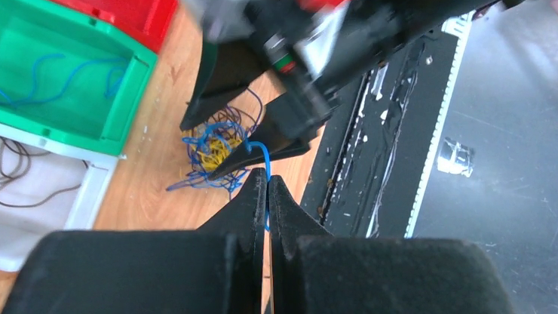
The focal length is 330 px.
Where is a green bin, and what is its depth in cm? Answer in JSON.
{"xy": [48, 71], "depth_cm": 36.8}
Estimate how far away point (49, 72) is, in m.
0.368
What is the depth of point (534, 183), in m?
0.494
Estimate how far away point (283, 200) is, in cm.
10.5
